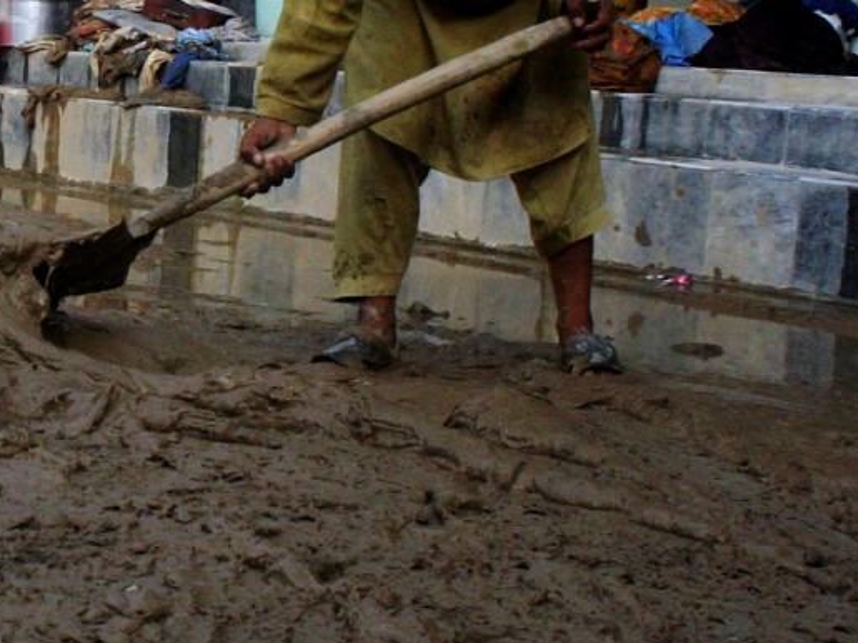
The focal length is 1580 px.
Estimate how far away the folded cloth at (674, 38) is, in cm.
699.6
